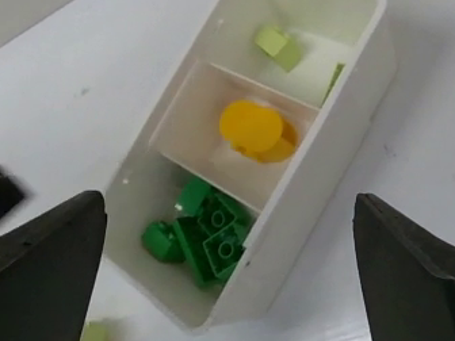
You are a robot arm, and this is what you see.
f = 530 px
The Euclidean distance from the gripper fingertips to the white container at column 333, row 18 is 322 millimeters.
